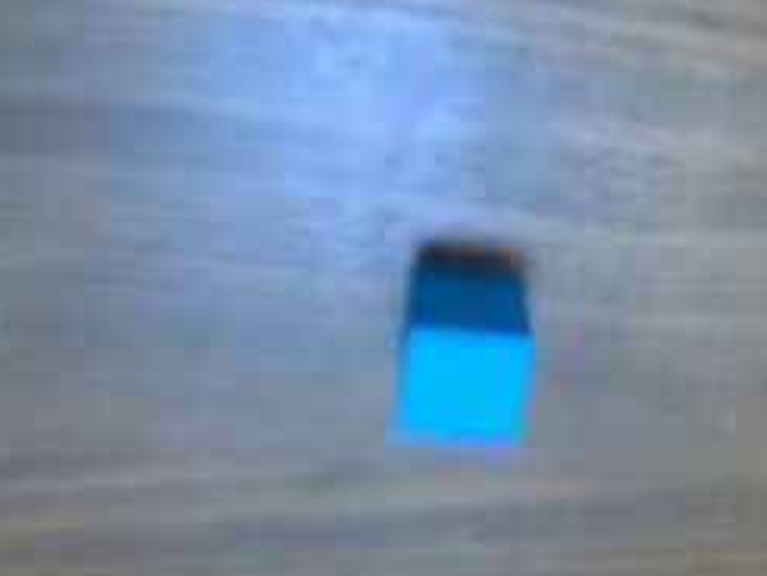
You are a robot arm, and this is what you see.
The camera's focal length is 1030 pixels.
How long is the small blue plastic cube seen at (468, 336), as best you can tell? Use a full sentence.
The physical length of the small blue plastic cube seen at (468, 336) comes to roughly 0.037 metres.
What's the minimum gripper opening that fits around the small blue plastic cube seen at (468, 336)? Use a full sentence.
In reality, the small blue plastic cube seen at (468, 336) is 0.026 metres wide.
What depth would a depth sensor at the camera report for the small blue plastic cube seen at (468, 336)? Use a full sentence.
In camera coordinates, the small blue plastic cube seen at (468, 336) has a depth of 0.205 metres.
